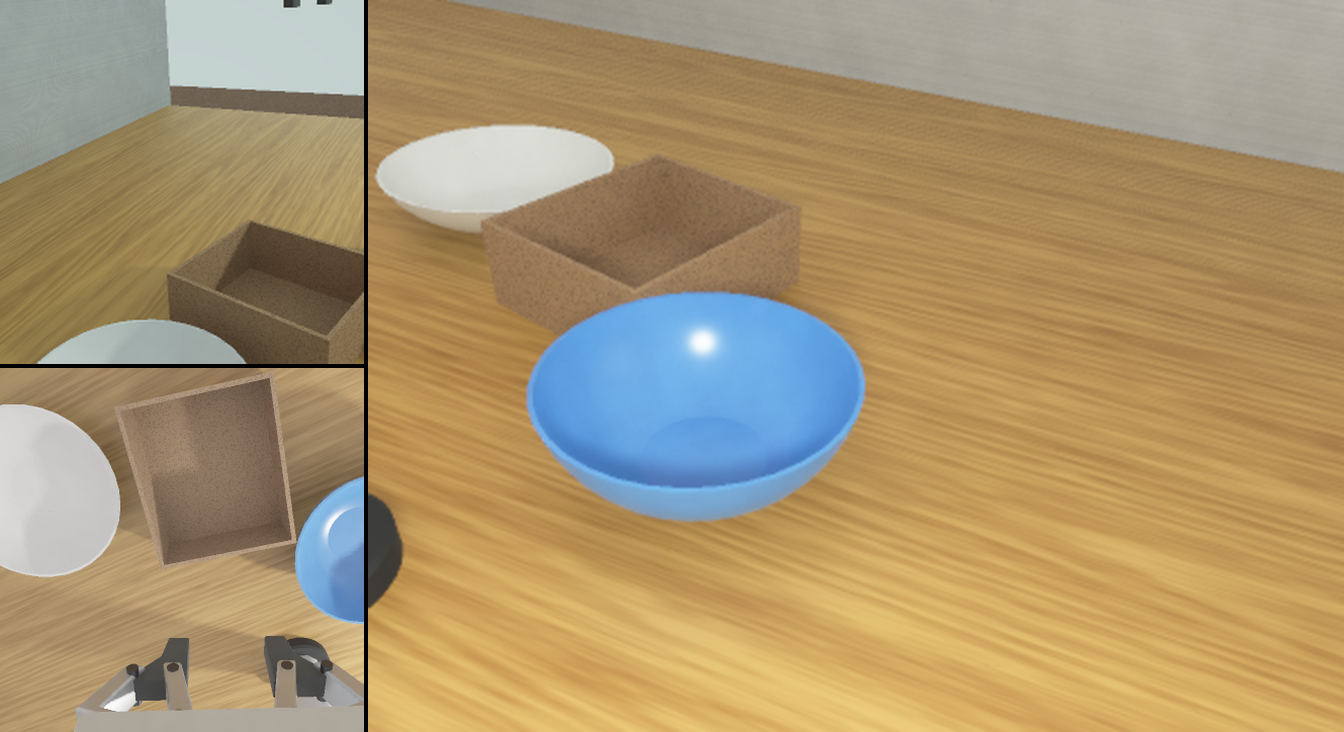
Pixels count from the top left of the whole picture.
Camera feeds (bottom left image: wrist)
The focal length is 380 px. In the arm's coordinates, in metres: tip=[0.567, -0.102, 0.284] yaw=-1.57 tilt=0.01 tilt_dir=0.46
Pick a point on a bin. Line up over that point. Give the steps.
Bin: pixel (210, 470)
Going straight down, the gripper lands at: (214, 482)
Gap right in the image: about -0.005 m
Gap up in the image: about 0.014 m
Image right, in the arm's axes = (cos(yaw), sin(yaw)) = (cos(-1.57), sin(-1.57)) = (0.001, -1.000)
Image up, in the arm's axes = (-sin(yaw), cos(yaw)) = (1.000, 0.001)
Move = gap right * image right + gap up * image up = -0.005 * (0.001, -1.000) + 0.014 * (1.000, 0.001) = (0.014, 0.005) m
New position = tip + move = (0.567, -0.102) + (0.014, 0.005) = (0.581, -0.097) m
Distance to move = sqrt(0.014^2 + 0.005^2) = 0.015 m
Already lined up (within 0.02 m)? 0.015 < 0.02, so yes
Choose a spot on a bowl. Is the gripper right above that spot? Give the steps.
Bowl: pixel (29, 491)
Going straight down, the gripper lands at: (214, 482)
Gap right in the image: about -0.220 m
Gap up in the image: about -0.009 m
Image right, in the arm's axes = (cos(yaw), sin(yaw)) = (cos(-1.57), sin(-1.57)) = (0.001, -1.000)
Image up, in the arm's axes = (-sin(yaw), cos(yaw)) = (1.000, 0.001)
Move = gap right * image right + gap up * image up = -0.220 * (0.001, -1.000) + (-0.009) * (1.000, 0.001) = (-0.009, 0.220) m
New position = tip + move = (0.567, -0.102) + (-0.009, 0.220) = (0.558, 0.118) m
Distance to move = sqrt((-0.009)^2 + 0.220^2) = 0.220 m
Lined up (within 0.02 m)? 0.220 >= 0.02, so no
